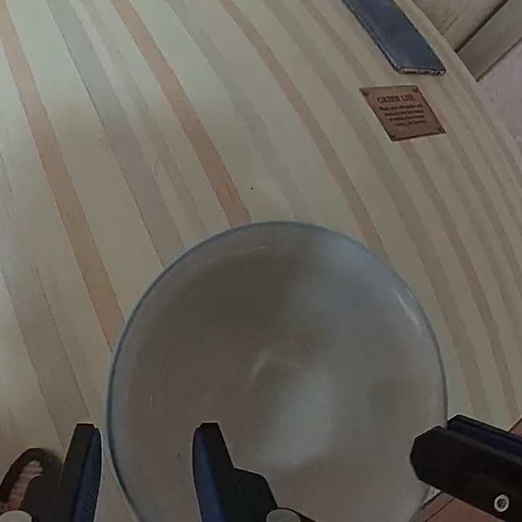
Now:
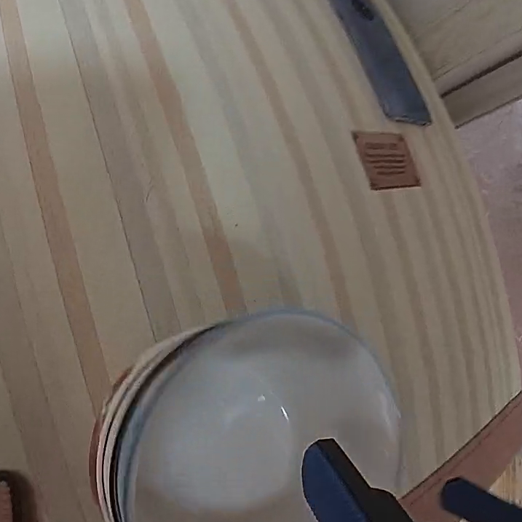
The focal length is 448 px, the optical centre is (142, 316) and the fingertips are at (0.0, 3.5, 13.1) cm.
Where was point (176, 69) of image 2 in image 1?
[171, 55]
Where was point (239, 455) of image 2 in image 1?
[271, 415]
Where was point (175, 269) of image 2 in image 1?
[194, 237]
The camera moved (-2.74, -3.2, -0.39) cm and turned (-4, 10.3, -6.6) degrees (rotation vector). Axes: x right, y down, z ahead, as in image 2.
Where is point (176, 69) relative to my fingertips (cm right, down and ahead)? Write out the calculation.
Match in image 1: (171, 55)
Lens distortion: too large to triangulate
Depth ≈ 25.1 cm
Right of the camera ≈ 2.1 cm
Down from the camera ≈ -15.5 cm
Offset = (right, down, depth) - fingertips = (2.1, -15.5, 25.1) - (0.0, 3.5, 13.1) = (2.1, -19.0, 12.0) cm
Is that point where the fingertips would close? no
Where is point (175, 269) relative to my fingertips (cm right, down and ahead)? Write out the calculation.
Match in image 1: (194, 237)
Lens distortion: small
Without the rotation = (194, 237) rotated by (4, -10.3, 6.6) degrees = (124, 207)
Disparity in y = 207 - 269 = -62 px
Pixels from centre = 207 - 316 = -109 px
Depth = (focal length · move down - pixels from centre · move ahead) / disparity = (448 · (-3.2) - (-109) · (-0.39)) / (-62) = (-1433.6 - 42.51) / (-62) = -1476.11 / (-62) = 23.8 cm
Right of the camera = (x - centre x) · depth / focal length = (175 - 142) · 23.8 / 448 = 1.8 cm
Down from the camera = (y - centre y) · depth / focal length = (269 - 316) · 23.8 / 448 = -2.5 cm
Offset = (right, down, depth) - fingertips = (1.8, -2.5, 23.8) - (0.0, 3.5, 13.1) = (1.8, -6.0, 10.7) cm
Is that point where the fingertips would close? no
